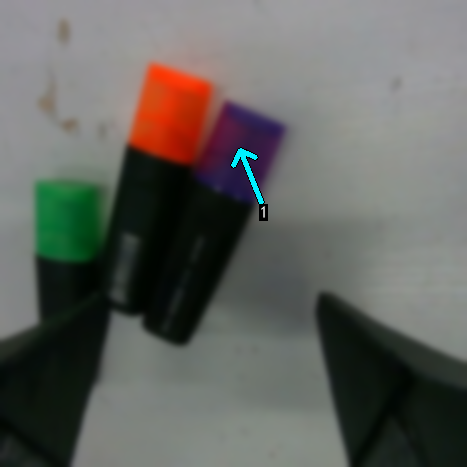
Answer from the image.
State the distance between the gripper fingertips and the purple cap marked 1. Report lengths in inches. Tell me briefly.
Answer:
roughly 2.3 inches
